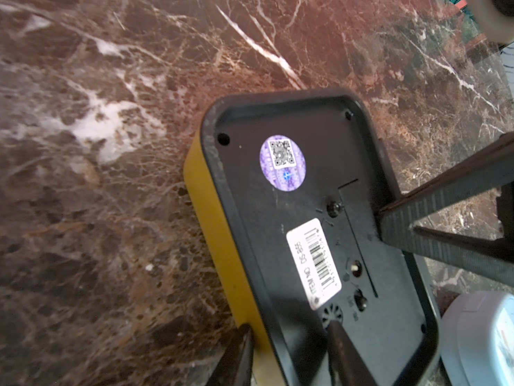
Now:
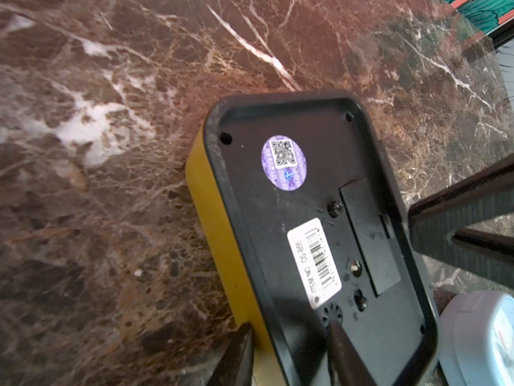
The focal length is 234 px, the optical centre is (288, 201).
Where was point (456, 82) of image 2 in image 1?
[461, 83]
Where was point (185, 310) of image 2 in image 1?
[194, 304]
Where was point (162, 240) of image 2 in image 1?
[172, 235]
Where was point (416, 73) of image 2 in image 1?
[421, 73]
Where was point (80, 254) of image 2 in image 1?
[94, 248]
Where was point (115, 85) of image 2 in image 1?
[128, 84]
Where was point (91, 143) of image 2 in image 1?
[105, 141]
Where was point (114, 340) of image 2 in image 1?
[127, 332]
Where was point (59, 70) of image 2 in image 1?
[74, 69]
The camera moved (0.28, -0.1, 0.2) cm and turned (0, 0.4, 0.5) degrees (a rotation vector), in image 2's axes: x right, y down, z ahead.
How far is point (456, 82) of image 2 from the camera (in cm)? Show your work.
Match in image 1: (461, 83)
Lens distortion: small, but non-square pixels can throw off triangulation
Depth: about 35.0 cm
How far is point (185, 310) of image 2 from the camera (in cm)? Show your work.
Match in image 1: (194, 304)
Lens distortion: small, but non-square pixels can throw off triangulation
Depth: about 10.3 cm
